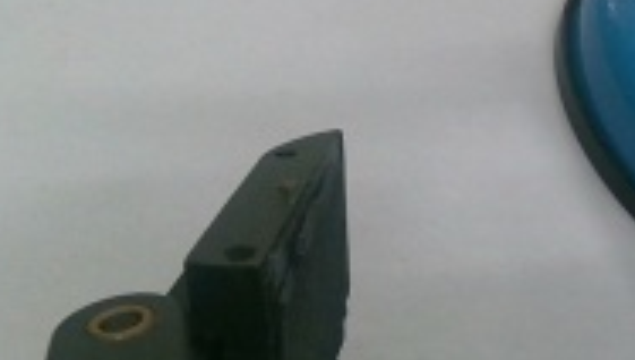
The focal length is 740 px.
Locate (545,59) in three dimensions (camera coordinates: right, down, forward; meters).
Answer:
(0.060, -0.032, 0.187)

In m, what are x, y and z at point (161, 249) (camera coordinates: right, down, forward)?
(-0.029, 0.013, 0.149)

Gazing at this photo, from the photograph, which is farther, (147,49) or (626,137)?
(147,49)

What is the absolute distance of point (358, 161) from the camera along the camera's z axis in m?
0.164

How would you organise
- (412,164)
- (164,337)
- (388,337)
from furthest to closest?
(412,164) → (388,337) → (164,337)

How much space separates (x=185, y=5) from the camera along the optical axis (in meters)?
0.187

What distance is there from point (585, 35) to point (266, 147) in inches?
3.19

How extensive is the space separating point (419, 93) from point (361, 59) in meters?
0.017

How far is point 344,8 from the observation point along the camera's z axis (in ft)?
0.628

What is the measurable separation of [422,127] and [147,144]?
0.060 m

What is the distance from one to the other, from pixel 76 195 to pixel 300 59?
0.059 metres

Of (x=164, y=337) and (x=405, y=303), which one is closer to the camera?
(x=164, y=337)

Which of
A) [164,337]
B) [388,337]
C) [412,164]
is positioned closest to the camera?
[164,337]

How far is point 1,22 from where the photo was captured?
0.180 metres

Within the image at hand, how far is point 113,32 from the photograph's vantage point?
0.593 ft

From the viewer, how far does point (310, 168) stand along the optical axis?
0.091 metres

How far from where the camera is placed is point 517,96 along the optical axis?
0.178 metres

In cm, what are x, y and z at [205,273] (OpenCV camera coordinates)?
(-1.0, 0.9, 7.2)

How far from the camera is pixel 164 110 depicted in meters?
0.168

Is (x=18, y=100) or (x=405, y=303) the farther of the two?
(x=18, y=100)

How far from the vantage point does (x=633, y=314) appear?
145mm

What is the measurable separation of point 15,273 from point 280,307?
0.289 ft
